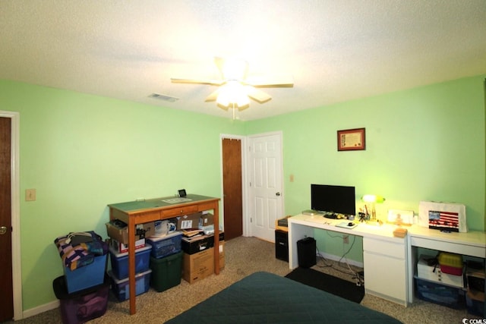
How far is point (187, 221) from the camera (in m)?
3.08
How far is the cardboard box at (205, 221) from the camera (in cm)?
319.3
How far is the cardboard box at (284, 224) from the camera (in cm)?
359.4
